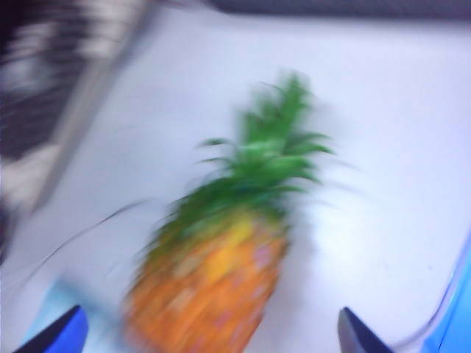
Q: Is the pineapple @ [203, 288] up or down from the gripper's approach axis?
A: down
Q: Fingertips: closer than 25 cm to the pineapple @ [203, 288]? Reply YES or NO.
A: YES
